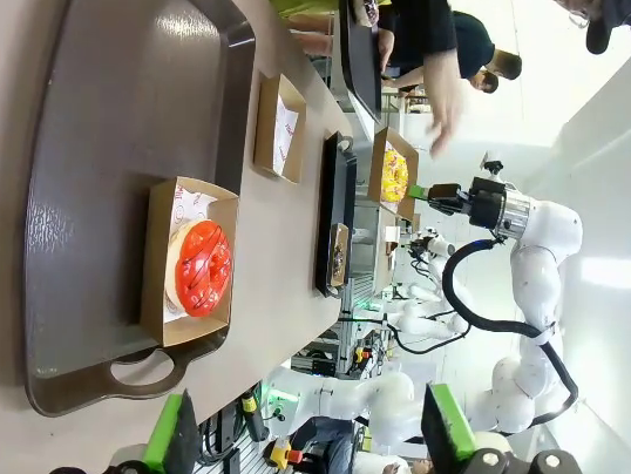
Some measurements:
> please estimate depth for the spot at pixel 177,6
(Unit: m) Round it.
0.37 meters.
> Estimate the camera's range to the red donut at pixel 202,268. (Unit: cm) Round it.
39 centimeters.
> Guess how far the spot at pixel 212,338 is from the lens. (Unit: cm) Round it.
45 centimeters.
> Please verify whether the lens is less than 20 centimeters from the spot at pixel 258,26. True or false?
False.
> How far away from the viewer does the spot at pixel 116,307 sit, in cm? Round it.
32 centimeters.
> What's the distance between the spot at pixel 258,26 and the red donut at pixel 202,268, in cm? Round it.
37 centimeters.
